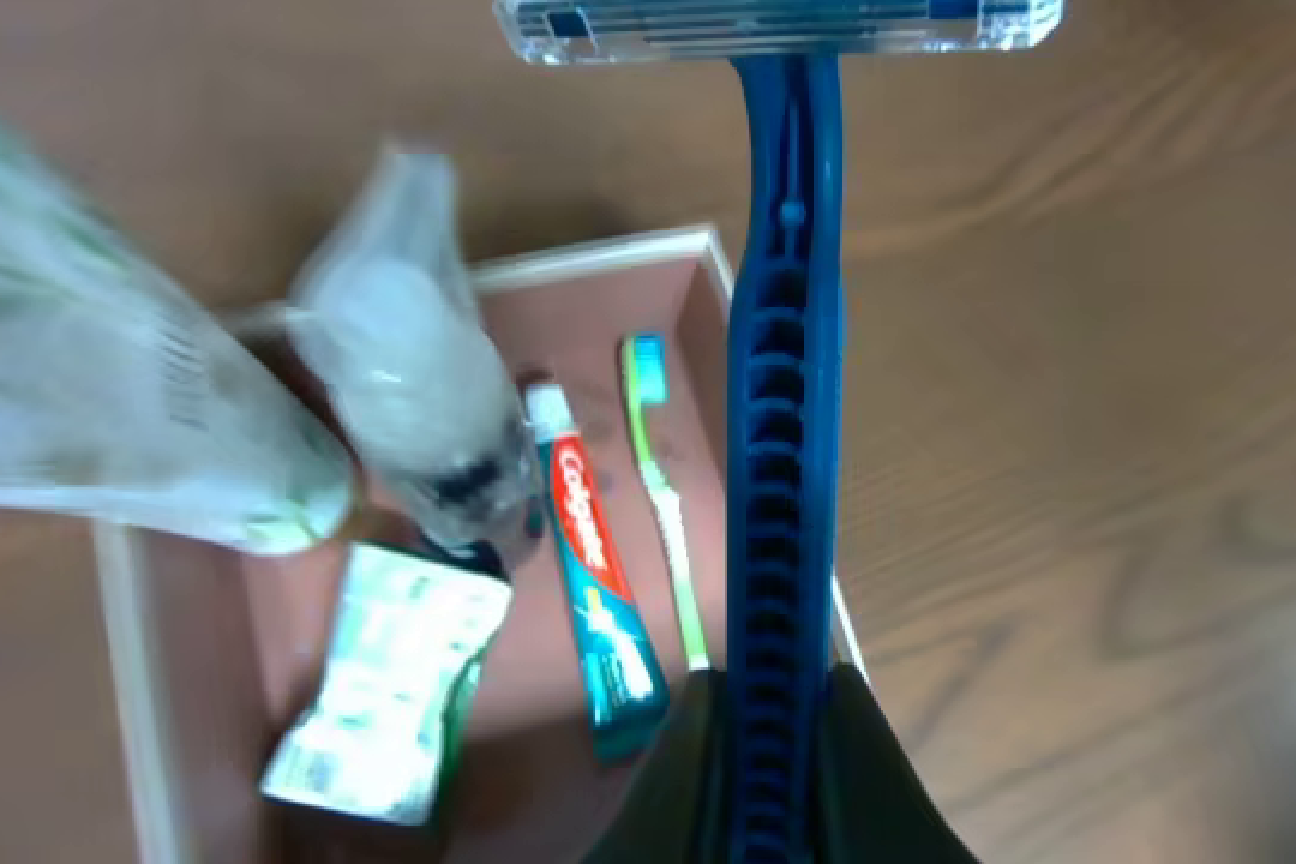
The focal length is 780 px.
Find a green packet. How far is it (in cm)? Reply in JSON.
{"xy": [366, 757], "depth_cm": 25.4}
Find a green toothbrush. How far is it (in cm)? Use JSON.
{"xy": [642, 351], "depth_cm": 33.8}
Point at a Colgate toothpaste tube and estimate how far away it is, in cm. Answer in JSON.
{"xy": [620, 670], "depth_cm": 30.1}
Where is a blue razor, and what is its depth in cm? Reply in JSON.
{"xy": [771, 740], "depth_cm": 8.3}
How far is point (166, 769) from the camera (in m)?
0.197
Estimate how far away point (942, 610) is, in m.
0.350
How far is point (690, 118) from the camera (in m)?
0.388
